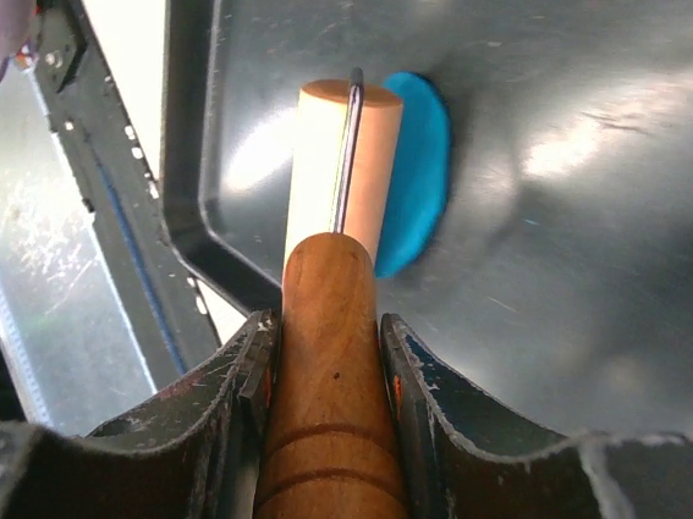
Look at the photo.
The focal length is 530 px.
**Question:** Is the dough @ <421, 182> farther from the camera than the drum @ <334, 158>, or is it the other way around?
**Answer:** the dough

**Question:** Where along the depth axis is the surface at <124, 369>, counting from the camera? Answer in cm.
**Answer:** 49.6 centimetres

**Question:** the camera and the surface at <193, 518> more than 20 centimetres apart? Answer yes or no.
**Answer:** no

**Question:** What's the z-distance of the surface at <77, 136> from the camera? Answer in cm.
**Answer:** 45.0 centimetres

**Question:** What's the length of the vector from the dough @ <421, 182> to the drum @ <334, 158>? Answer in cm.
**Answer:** 4.9 centimetres

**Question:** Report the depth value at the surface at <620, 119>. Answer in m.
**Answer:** 0.176 metres

